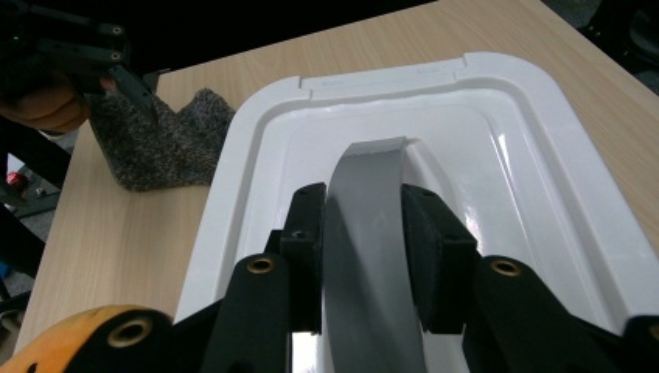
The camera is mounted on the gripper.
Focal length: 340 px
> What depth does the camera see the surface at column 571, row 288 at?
Approximately 10.0 centimeters
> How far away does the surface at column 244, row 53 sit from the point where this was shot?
Approximately 45.4 centimeters
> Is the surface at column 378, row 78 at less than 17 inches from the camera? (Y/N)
Y
